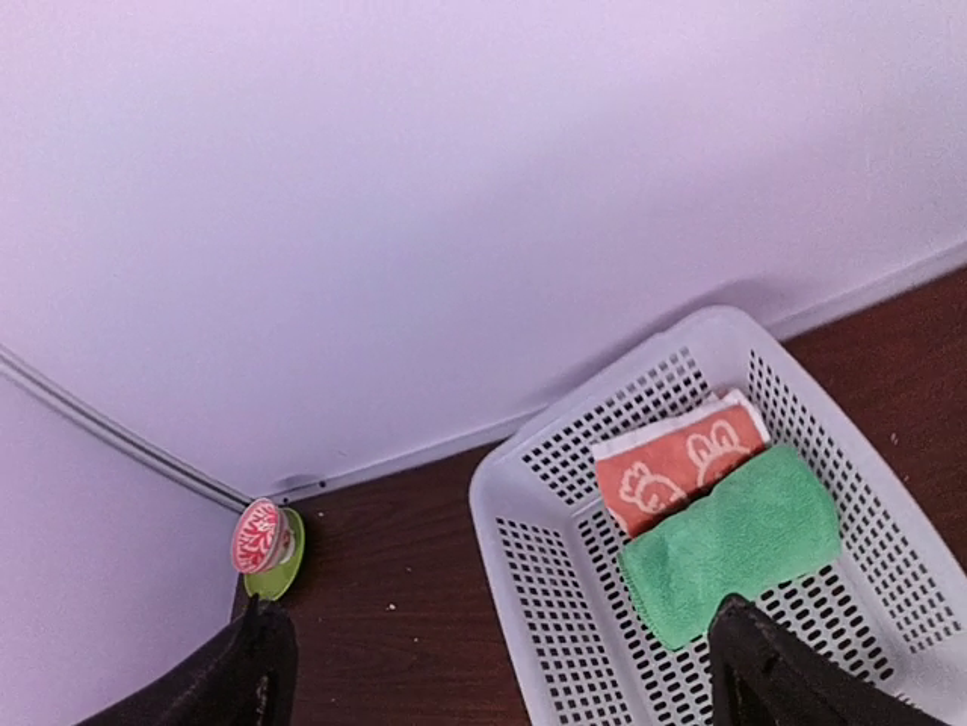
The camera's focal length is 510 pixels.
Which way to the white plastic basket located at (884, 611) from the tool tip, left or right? Right.
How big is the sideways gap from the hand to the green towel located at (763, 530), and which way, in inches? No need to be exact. Right by 7 inches.
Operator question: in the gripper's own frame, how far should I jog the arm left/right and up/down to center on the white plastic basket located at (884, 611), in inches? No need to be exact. Right by 11 inches, then down by 7 inches.
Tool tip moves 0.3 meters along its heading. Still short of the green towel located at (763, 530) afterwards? No.
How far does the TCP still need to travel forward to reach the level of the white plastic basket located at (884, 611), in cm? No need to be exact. Roughly 10 centimeters.
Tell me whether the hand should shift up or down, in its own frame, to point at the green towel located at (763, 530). Down.
